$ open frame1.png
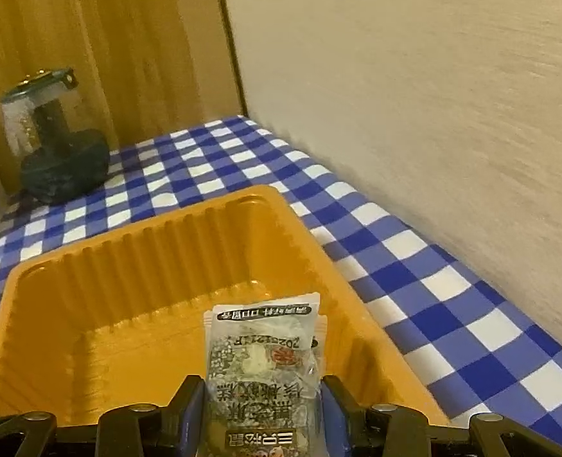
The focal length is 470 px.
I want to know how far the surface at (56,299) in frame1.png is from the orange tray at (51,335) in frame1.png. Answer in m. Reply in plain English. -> Somewhere around 0.033 meters.
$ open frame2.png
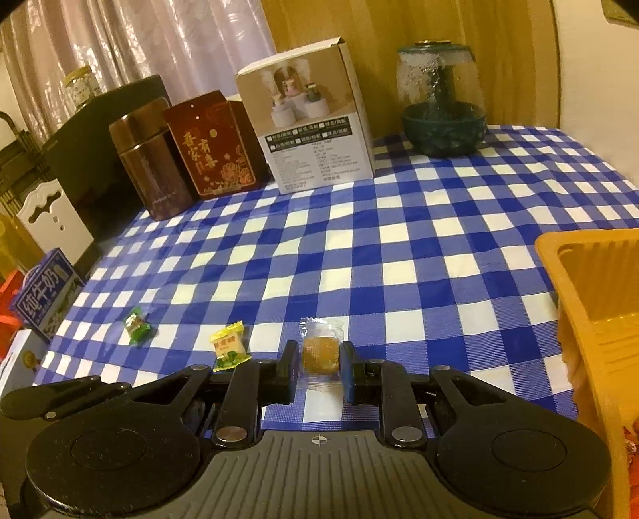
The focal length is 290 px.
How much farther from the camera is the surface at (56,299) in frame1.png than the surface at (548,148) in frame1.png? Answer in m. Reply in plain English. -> The surface at (56,299) in frame1.png is 0.100 meters farther back.
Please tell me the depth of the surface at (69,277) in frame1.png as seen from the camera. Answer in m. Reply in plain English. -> Its depth is about 0.336 meters.
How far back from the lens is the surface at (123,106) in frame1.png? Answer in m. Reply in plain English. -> Somewhere near 0.676 meters.
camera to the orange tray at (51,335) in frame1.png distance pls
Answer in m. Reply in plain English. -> Roughly 0.313 meters from the viewpoint.
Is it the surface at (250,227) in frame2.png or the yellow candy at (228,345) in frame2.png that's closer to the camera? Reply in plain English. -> the yellow candy at (228,345) in frame2.png
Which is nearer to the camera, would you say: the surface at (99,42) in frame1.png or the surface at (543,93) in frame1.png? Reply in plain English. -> Going with the surface at (543,93) in frame1.png.
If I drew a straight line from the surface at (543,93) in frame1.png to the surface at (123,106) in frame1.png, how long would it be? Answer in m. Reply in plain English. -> I'd say 0.596 meters.
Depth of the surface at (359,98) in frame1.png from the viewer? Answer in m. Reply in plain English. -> It's 0.420 meters away.
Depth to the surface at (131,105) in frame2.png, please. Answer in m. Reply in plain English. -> The camera is 0.557 meters from the surface at (131,105) in frame2.png.
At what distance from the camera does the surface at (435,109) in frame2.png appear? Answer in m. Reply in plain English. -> The surface at (435,109) in frame2.png sits about 0.324 meters away.
